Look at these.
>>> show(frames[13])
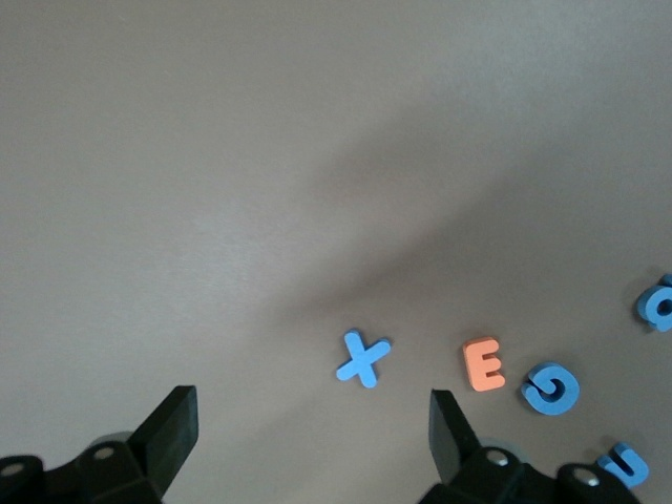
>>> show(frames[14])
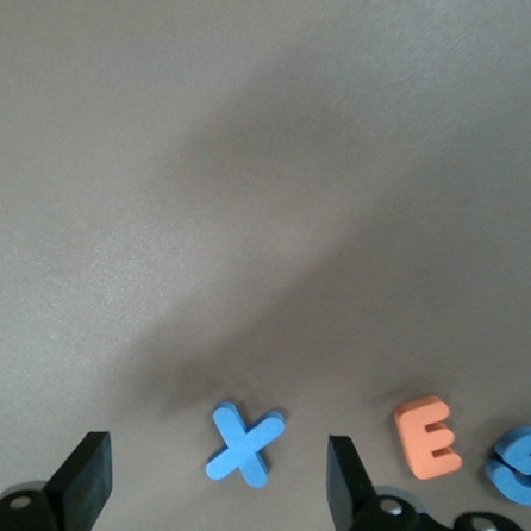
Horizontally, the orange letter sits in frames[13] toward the right.
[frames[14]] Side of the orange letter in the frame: right.
